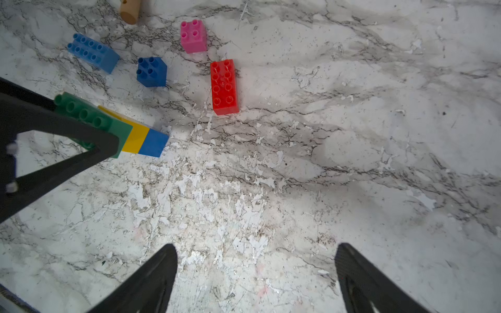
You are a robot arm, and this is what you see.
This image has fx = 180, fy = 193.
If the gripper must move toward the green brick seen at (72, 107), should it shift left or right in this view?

left

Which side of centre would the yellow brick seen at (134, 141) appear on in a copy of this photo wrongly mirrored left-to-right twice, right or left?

left

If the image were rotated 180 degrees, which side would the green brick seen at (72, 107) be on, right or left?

right

